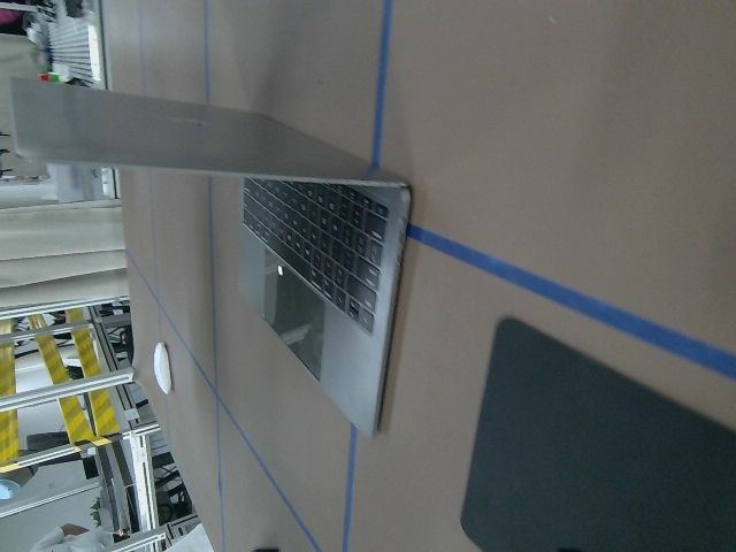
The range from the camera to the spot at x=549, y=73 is 23.7 centimeters.
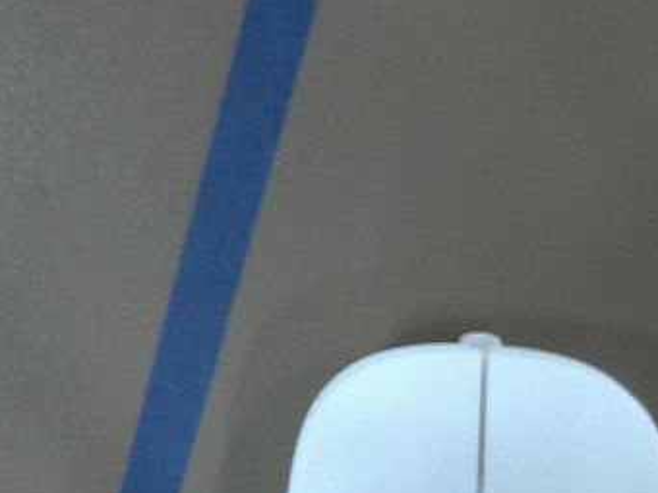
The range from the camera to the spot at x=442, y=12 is 13.5 centimeters.
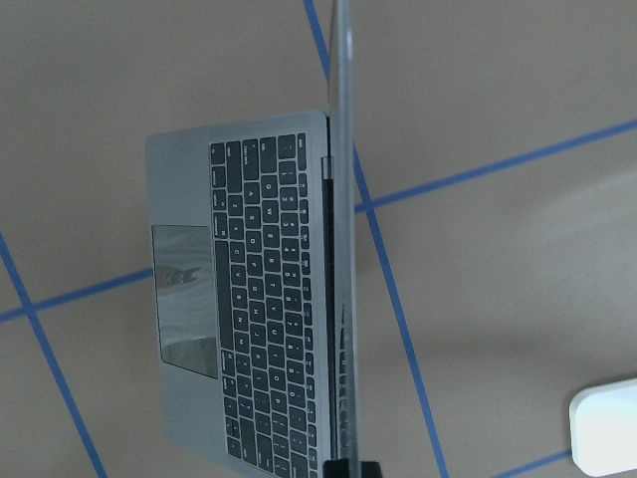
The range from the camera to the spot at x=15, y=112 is 49.0 centimeters.
